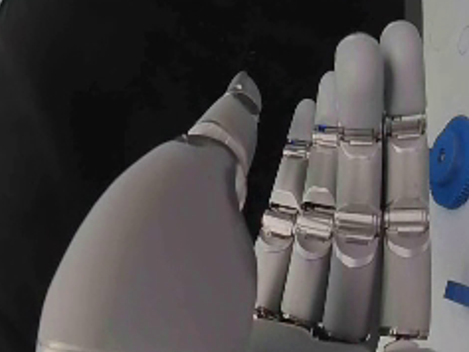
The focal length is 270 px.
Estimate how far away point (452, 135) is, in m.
0.167
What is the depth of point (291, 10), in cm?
69.5
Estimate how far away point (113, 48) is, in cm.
72.1
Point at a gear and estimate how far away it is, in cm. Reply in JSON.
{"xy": [454, 161], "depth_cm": 15.9}
